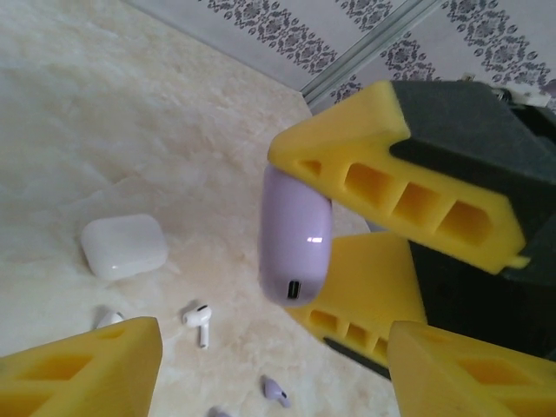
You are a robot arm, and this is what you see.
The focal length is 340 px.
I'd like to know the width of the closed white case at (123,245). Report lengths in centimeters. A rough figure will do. Side to side, the width of the closed white case at (123,245) is about 6 cm.
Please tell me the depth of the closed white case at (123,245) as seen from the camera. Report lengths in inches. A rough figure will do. The closed white case at (123,245) has a depth from the camera of 9 in.
